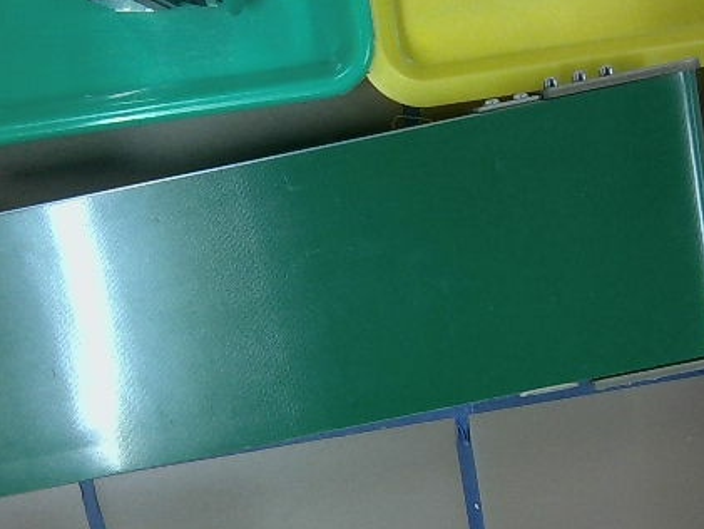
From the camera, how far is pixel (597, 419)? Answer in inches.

About 19.2 inches from the camera.

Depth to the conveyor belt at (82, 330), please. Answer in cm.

Somewhere near 41.9 centimeters.

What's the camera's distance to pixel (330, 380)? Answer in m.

That's 0.416 meters.

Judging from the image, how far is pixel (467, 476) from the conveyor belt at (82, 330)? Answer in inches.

Roughly 9.9 inches in a straight line.

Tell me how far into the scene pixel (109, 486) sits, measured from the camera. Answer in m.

Roughly 0.510 meters from the viewpoint.

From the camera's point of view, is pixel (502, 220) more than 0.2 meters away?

Yes.

